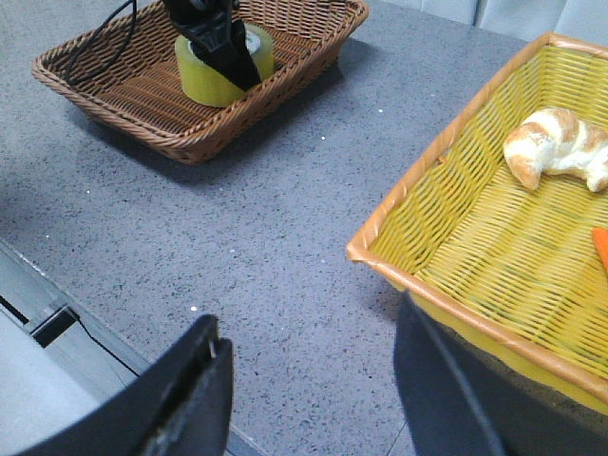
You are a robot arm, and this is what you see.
In this photo, the way the croissant seen at (552,142) must go, left or right, to reach the tape seen at (205,85) is left.
Toward the yellow basket seen at (497,258), the tape seen at (205,85) must move in the image in this vertical direction: down.
Considering only the image's vertical axis, the way the yellow basket seen at (497,258) lies from the croissant seen at (552,142) is down.
The side of the image the yellow basket seen at (497,258) must move toward to reach the tape seen at (205,85) is the left.
